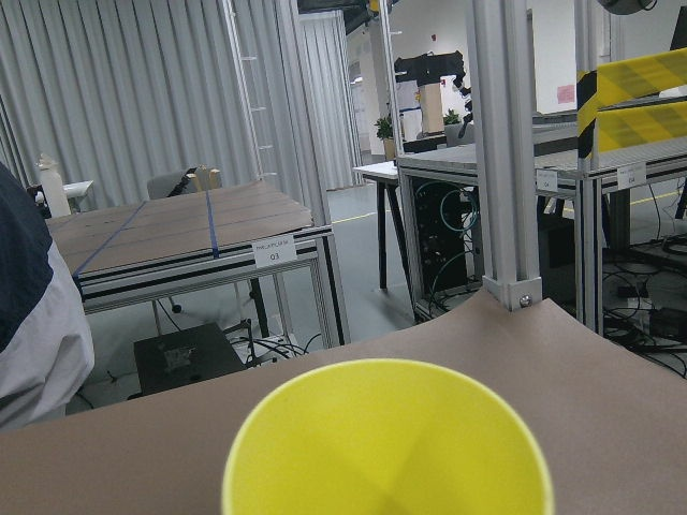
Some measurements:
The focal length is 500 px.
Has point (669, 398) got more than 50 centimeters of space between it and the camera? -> no
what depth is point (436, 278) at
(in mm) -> ~2441 millimeters
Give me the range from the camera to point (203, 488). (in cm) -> ~25.6 centimeters
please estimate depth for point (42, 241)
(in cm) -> ~58.5 centimeters
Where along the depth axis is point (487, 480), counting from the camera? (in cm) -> ~15.4 centimeters
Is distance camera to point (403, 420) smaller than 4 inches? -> no
